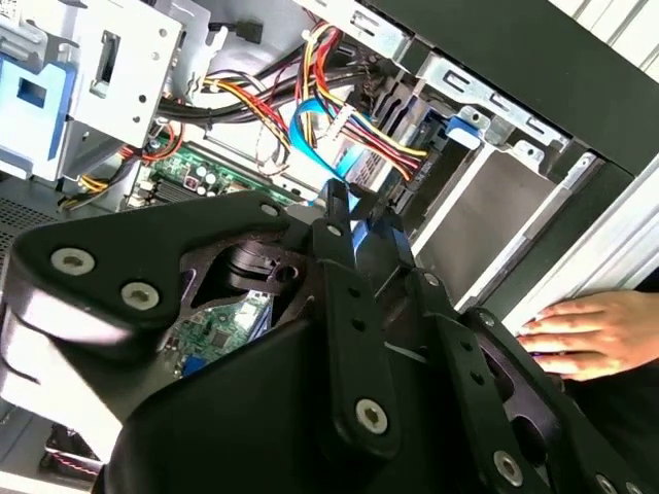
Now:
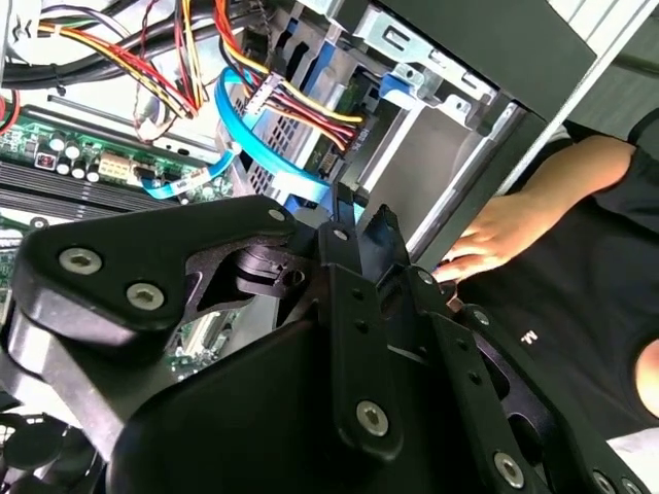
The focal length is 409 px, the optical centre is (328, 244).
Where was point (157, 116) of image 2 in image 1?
[277, 157]
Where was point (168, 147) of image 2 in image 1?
[284, 186]
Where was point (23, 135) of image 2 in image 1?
[181, 162]
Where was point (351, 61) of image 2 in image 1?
[426, 106]
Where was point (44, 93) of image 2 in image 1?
[202, 132]
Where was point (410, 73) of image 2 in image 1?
[476, 116]
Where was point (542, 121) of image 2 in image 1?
[625, 173]
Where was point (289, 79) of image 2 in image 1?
[382, 128]
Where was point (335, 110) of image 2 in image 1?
[407, 146]
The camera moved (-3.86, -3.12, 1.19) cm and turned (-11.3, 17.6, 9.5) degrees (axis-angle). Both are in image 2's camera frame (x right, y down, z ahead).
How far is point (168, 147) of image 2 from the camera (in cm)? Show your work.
Same point in image 1: (284, 186)
Lens distortion: small
Corrected for the turn = (284, 186) rotated by (11.3, -17.6, -9.5) degrees = (124, 111)
Parallax in x = 124 - 168 = -44 px
Pixels from centre = 124 - 328 = -204 px
Depth = (focal length × move right - pixels from centre × move ahead) / parallax = (409 × (-3.86) - (-204) × 1.19) / (-44) = (-1578.74 - (-242.76)) / (-44) = -1335.98 / (-44) = 30.4 cm
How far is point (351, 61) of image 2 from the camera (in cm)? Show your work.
Same point in image 1: (426, 106)
Lens distortion: small
Corrected for the turn = (426, 106) rotated by (11.3, -17.6, -9.5) degrees = (269, 7)
Parallax in x = 269 - 351 = -82 px
Pixels from centre = 269 - 328 = -59 px
Depth = (focal length × move right - pixels from centre × move ahead) / parallax = (409 × (-3.86) - (-59) × 1.19) / (-82) = (-1578.74 - (-70.21)) / (-82) = -1508.53 / (-82) = 18.4 cm
